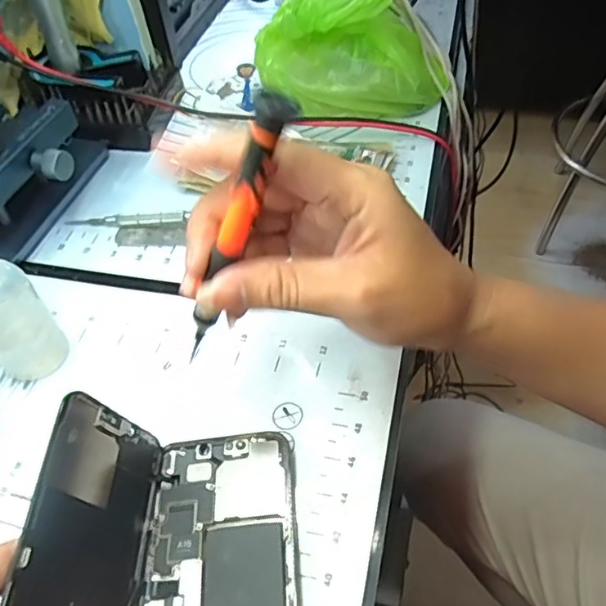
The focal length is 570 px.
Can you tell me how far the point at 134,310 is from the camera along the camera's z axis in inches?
14.94

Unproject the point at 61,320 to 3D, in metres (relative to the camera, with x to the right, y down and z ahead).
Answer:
(-0.152, 0.011, 0.379)

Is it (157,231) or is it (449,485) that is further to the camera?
(449,485)

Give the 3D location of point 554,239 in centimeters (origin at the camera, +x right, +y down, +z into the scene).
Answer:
(63.4, -16.1, 138.1)

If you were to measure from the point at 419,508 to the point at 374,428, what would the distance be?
351 millimetres

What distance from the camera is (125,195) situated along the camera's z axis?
448 millimetres

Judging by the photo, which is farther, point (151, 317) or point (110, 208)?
point (110, 208)

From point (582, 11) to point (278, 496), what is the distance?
1.203 metres

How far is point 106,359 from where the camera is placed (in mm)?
356

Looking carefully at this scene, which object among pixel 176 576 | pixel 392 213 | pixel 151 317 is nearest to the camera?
pixel 392 213

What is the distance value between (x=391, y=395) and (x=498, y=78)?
55.69 inches

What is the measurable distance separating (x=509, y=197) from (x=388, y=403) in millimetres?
1326

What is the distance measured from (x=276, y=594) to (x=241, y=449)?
0.073 metres

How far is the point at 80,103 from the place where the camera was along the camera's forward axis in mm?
472

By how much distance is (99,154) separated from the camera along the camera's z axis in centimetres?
48.0

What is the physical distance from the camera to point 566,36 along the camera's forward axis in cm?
120.0

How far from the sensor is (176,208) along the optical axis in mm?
433

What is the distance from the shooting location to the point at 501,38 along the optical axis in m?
1.278

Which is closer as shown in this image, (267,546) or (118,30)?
(267,546)

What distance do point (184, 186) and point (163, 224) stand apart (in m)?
0.037

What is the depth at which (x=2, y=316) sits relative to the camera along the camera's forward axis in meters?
0.319

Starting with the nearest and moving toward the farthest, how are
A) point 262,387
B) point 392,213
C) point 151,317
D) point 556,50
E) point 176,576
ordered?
point 392,213, point 176,576, point 262,387, point 151,317, point 556,50

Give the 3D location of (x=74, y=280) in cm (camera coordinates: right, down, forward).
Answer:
(-15.3, -1.5, 39.9)
